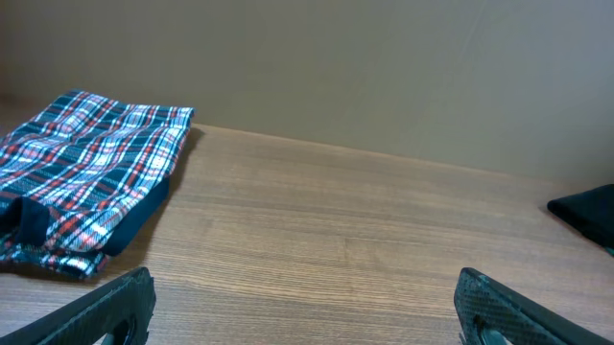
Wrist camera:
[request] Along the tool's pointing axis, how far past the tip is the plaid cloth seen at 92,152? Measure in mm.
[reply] About 306 mm, forward only.
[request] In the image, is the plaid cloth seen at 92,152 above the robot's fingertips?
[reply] Yes.
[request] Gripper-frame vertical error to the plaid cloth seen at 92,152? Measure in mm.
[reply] It's 83 mm down.
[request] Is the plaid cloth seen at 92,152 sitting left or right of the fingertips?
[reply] Left.
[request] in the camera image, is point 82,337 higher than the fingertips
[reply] No.
